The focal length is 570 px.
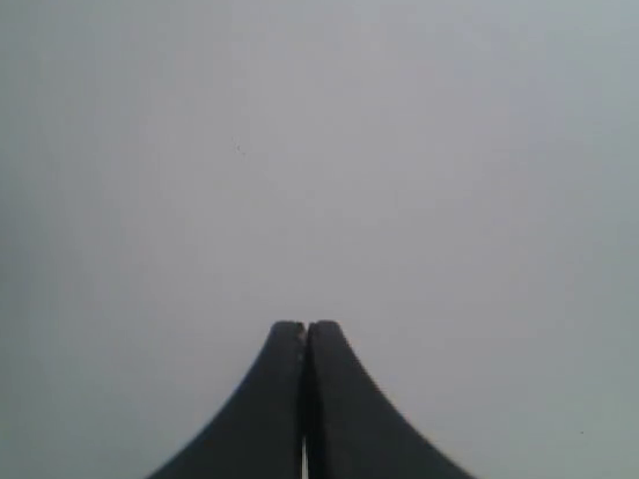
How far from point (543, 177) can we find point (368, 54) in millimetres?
227

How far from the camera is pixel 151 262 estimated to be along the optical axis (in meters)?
0.673

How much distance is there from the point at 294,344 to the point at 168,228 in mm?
588

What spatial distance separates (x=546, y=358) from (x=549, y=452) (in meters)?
0.107

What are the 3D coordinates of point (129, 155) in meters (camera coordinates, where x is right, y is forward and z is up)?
(-0.223, 0.659, 0.098)

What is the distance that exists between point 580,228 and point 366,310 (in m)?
0.244

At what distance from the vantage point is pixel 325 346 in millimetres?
104

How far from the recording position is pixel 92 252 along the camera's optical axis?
679 millimetres

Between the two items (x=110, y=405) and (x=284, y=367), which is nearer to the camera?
(x=284, y=367)

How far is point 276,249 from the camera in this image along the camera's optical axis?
65.7 cm

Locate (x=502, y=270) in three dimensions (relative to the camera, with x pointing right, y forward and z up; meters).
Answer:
(0.199, 0.631, -0.033)

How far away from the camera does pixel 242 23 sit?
0.626m

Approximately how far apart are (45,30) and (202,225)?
0.954 feet

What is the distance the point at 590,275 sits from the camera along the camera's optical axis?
0.621m

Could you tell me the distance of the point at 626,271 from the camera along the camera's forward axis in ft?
2.020

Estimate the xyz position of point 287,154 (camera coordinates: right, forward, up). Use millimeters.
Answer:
(-36, 641, 96)

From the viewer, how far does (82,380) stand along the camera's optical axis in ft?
2.301

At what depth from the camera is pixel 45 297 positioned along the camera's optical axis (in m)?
0.693

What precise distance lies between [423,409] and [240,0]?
0.504m

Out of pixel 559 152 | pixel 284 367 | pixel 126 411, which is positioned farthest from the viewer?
pixel 126 411

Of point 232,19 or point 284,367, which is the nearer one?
point 284,367

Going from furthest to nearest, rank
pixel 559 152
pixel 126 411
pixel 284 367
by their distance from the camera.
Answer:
pixel 126 411 → pixel 559 152 → pixel 284 367
